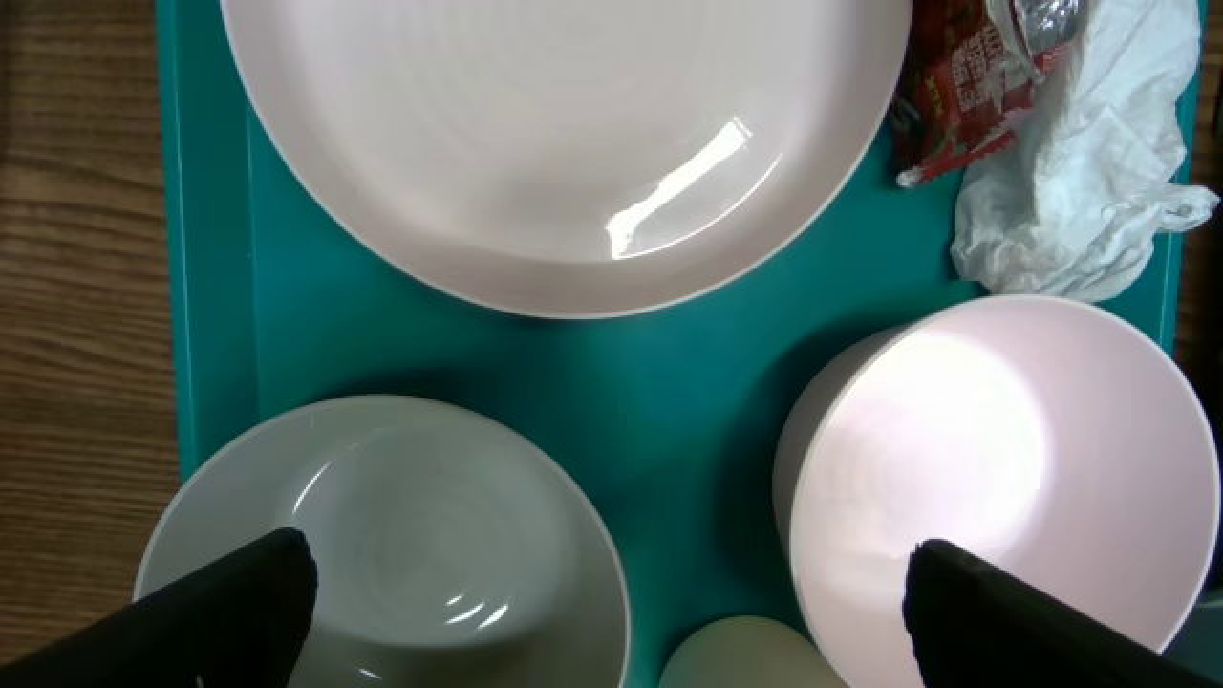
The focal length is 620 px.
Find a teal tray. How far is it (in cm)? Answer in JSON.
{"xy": [652, 394], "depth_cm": 19.7}
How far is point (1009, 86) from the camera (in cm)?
14.7
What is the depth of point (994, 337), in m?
0.189
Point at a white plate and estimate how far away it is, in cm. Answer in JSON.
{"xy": [576, 153], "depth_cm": 18.7}
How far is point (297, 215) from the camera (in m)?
0.184
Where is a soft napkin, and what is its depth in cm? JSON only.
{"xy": [1067, 201], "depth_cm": 17.4}
